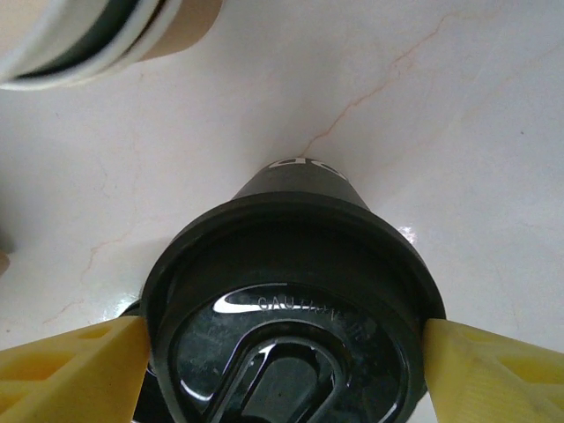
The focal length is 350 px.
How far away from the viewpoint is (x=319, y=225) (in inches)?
3.21

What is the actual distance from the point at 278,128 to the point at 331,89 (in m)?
0.034

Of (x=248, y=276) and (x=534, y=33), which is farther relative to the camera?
(x=534, y=33)

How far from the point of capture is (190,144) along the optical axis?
192 mm

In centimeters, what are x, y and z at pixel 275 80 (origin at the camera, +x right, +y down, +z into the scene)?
(-0.3, -6.6, 17.5)

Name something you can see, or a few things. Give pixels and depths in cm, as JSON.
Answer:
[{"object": "takeout coffee", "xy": [291, 264], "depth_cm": 7.2}]

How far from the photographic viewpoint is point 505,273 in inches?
8.16

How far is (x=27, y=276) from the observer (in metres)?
0.236

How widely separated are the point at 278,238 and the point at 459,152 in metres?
0.146

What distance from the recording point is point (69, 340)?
76 millimetres

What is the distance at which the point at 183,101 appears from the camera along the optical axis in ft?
0.600

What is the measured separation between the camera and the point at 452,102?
0.173 m

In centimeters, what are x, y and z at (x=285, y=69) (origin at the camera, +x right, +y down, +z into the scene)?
(0.3, -7.1, 17.3)

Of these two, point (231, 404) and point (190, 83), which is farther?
point (190, 83)

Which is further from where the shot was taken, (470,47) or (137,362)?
(470,47)

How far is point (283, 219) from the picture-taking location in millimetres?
82

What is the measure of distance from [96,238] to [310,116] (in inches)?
6.07

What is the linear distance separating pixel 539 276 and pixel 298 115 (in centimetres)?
17.4
